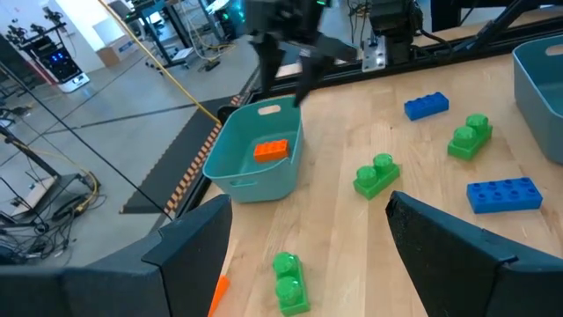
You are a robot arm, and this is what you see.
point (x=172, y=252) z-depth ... 63 millimeters
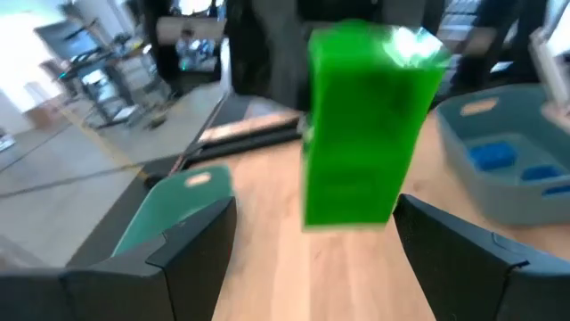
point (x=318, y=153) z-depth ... 82 millimeters
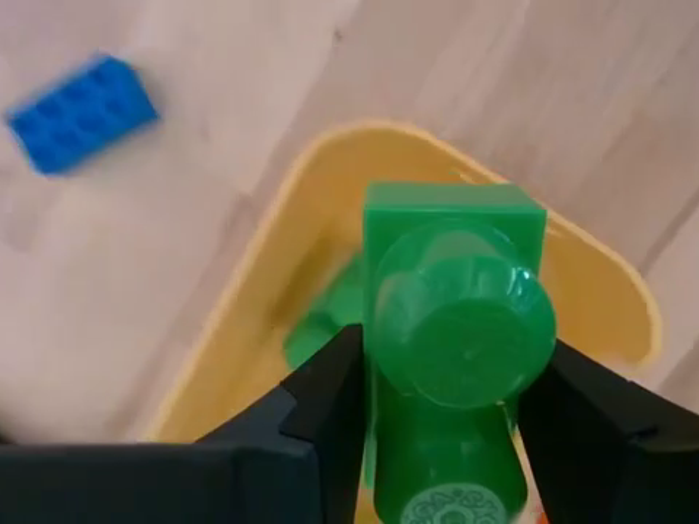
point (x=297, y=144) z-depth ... 244 millimeters
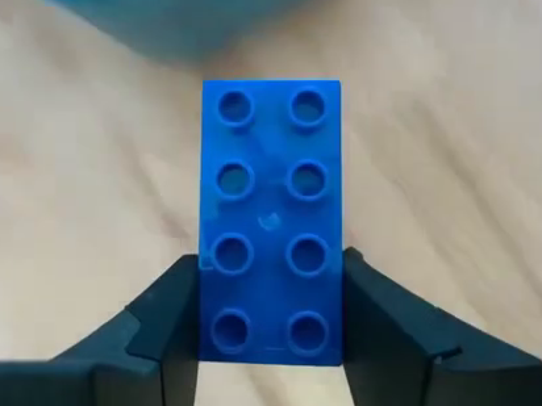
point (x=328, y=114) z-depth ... 96 millimeters
